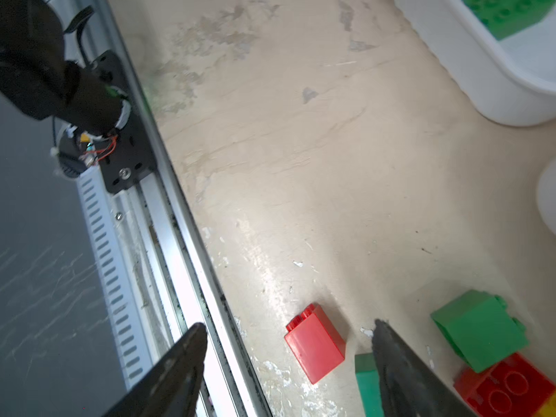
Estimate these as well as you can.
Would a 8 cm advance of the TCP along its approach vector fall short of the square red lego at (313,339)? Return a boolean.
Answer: false
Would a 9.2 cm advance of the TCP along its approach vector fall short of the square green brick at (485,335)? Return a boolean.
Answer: false
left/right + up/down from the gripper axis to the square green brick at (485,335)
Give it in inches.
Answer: It's 5.3 in right and 2.3 in down.
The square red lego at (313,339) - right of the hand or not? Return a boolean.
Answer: true
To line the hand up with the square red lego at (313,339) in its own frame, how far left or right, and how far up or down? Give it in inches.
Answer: It's 0.8 in right and 3.4 in down.
